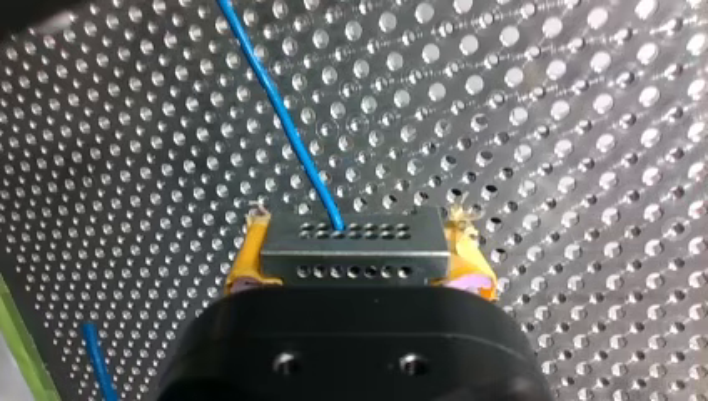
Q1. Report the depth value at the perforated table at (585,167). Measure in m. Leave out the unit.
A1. 0.26

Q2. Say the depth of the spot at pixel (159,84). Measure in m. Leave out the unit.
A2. 0.33

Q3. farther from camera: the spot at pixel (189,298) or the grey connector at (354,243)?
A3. spot at pixel (189,298)

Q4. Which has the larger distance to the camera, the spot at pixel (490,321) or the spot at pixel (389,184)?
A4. spot at pixel (389,184)

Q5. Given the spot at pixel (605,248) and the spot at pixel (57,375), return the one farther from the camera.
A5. spot at pixel (57,375)

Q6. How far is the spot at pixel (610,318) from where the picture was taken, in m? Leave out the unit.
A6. 0.29

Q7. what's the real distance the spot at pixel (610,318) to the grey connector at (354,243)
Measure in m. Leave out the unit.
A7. 0.24

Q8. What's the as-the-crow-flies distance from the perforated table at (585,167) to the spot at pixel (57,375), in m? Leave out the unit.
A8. 0.53

